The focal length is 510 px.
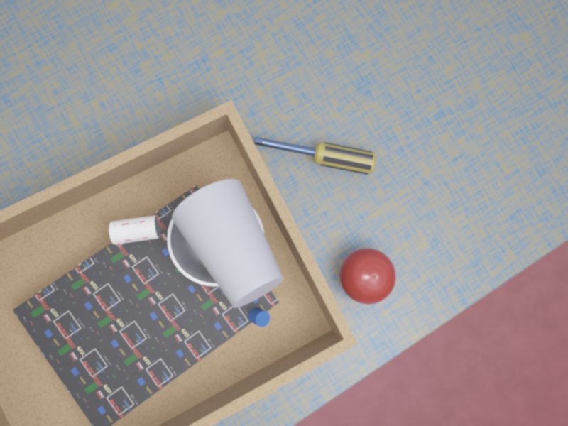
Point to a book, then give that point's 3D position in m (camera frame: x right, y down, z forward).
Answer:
(129,323), at (-0.174, 0.124, 0.571)

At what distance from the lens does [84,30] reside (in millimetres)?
628

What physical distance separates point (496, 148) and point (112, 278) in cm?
50.5

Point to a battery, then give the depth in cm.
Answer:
[134,229], 55.6 cm

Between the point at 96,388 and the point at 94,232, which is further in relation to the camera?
the point at 94,232

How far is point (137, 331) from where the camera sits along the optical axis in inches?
22.49

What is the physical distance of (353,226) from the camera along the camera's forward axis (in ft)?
2.087

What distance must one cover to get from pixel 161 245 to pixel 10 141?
0.226 m

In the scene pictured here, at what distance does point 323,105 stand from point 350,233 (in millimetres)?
167

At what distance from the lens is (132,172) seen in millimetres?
595

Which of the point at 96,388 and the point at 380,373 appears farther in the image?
the point at 380,373

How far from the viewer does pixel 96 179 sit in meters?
0.551

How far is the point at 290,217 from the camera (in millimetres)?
554

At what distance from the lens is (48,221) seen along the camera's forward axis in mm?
601

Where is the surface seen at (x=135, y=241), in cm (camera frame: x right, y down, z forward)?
(-16.6, 3.1, 56.5)

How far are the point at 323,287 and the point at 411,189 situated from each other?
18.9 cm

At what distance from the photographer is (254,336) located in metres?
0.611

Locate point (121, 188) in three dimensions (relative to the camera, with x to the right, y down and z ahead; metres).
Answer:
(-0.196, -0.030, 0.612)

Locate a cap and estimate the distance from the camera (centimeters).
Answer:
[259,317], 56.3 centimeters

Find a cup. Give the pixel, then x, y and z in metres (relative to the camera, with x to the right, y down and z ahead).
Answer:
[228, 241], at (-0.054, 0.027, 0.494)

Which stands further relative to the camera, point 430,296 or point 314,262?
point 430,296
